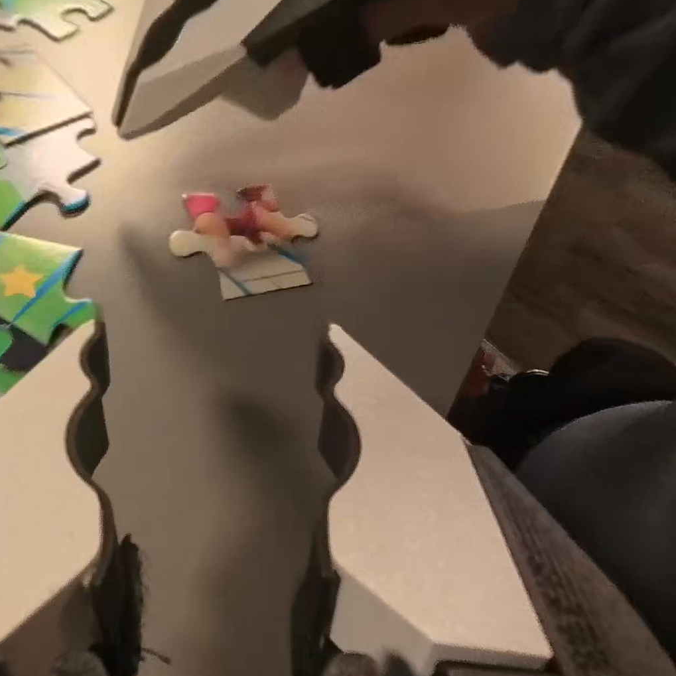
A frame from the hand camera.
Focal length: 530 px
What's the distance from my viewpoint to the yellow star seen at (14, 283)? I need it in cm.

18.5 centimetres.

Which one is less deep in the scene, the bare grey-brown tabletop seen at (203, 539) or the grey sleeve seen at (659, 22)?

The bare grey-brown tabletop.

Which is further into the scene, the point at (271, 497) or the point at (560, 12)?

The point at (560, 12).

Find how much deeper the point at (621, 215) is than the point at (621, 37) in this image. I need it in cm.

128.5 centimetres.

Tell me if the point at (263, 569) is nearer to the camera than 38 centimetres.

Yep.

